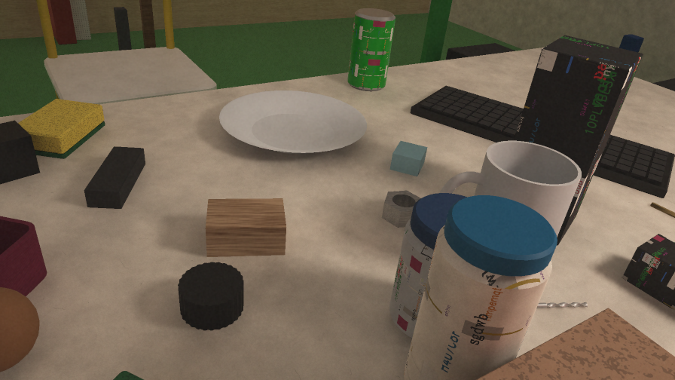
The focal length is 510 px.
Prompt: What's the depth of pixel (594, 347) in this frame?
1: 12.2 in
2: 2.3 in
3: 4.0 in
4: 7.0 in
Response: 1

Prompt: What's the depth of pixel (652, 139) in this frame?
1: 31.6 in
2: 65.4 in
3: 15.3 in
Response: 1

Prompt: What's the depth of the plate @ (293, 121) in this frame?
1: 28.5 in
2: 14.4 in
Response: 1

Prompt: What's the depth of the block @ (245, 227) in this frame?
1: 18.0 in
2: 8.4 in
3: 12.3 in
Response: 1

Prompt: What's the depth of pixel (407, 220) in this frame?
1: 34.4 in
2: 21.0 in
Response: 2

